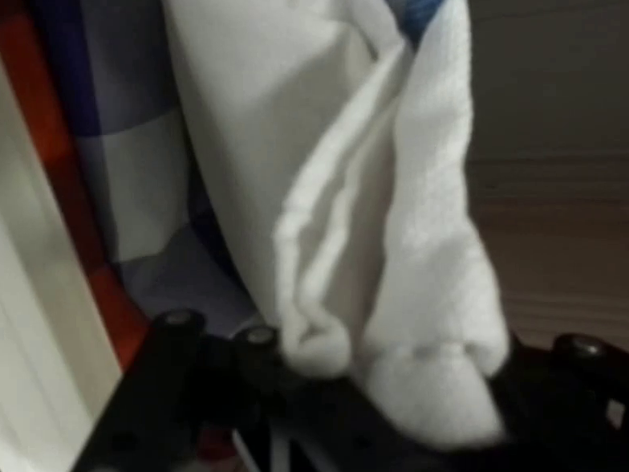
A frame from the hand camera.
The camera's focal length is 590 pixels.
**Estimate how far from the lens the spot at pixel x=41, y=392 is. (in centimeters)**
~16.9 cm

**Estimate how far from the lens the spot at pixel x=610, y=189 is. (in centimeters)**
~36.7 cm

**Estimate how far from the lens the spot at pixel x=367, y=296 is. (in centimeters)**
~12.9 cm

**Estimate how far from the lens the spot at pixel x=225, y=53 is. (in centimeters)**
~14.5 cm

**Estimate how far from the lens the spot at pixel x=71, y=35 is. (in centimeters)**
~15.2 cm

